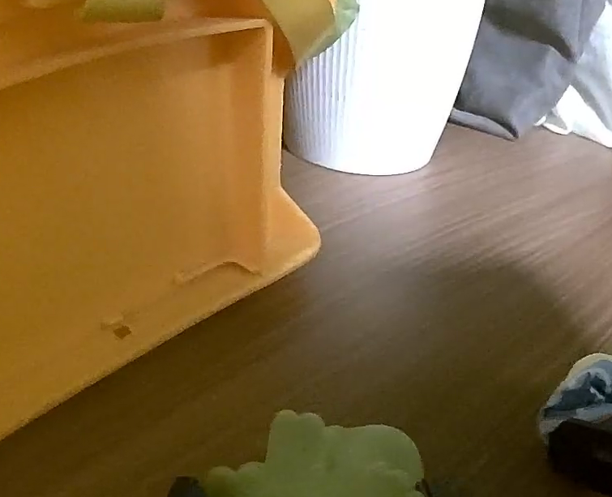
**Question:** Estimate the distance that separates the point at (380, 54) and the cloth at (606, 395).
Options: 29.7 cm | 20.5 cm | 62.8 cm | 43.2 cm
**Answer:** 20.5 cm

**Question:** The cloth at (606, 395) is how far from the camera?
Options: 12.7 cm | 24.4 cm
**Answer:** 12.7 cm

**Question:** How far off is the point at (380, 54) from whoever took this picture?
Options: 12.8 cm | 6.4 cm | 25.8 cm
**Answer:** 25.8 cm

